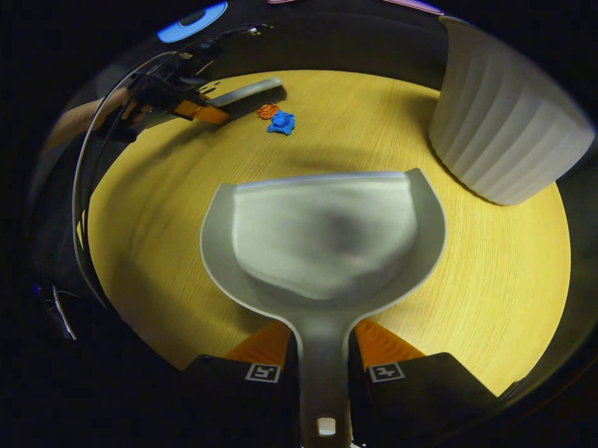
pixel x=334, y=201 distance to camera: 182 mm.
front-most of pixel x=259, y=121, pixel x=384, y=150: Pixel x=384, y=150.
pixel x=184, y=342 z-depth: 164 mm.
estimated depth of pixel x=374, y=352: 79 mm.
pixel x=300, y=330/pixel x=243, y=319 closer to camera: Pixel x=300, y=330.
